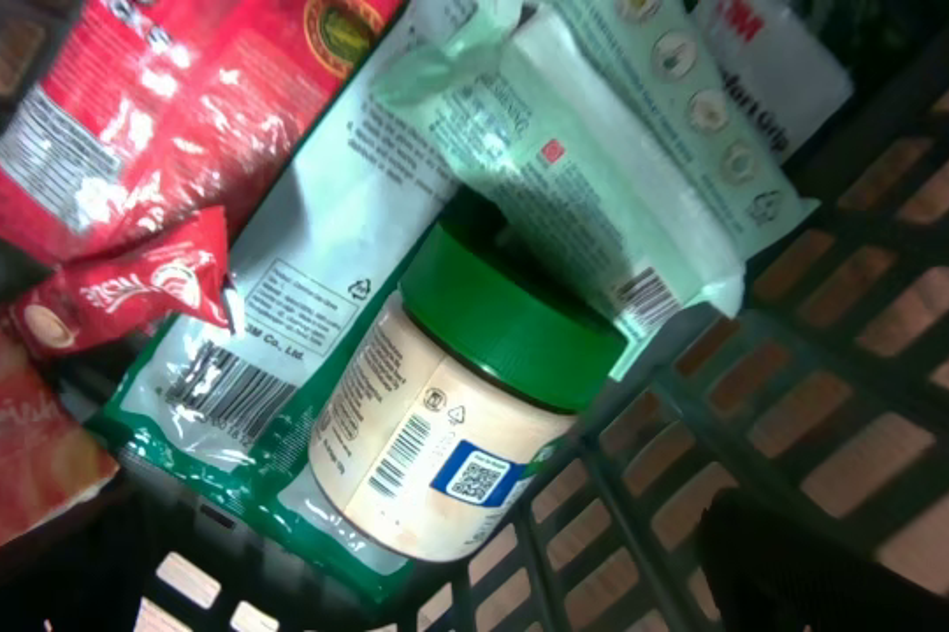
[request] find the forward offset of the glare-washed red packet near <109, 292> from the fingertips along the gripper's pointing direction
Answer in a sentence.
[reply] Along the tool axis, the glare-washed red packet near <109, 292> sits beyond the tool tip by 8.5 cm.
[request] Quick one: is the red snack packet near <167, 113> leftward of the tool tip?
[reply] Yes
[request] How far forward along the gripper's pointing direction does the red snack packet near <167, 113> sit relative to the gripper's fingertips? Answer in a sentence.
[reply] The remaining forward travel before the fingers are even with the red snack packet near <167, 113> is 10.5 cm.
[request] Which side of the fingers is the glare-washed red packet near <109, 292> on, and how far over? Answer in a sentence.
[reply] With respect to the gripper tips, the lateral displacement of the glare-washed red packet near <109, 292> is 9.2 cm left.
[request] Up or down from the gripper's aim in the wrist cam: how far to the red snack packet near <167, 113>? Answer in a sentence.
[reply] In gripper coordinates, the vertical delta from the gripper's pointing axis to the red snack packet near <167, 113> is 5.3 cm up.
